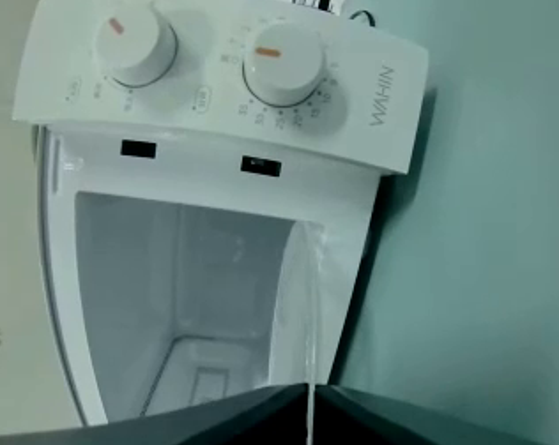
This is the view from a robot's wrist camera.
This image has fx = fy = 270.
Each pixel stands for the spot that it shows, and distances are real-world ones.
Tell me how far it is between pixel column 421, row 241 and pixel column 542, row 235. ~0.083 m.
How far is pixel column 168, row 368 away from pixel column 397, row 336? ~0.400 m.
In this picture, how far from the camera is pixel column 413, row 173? ~0.179 m.
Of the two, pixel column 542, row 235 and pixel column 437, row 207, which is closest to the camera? Pixel column 542, row 235.
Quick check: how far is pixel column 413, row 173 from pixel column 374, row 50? ~0.087 m.
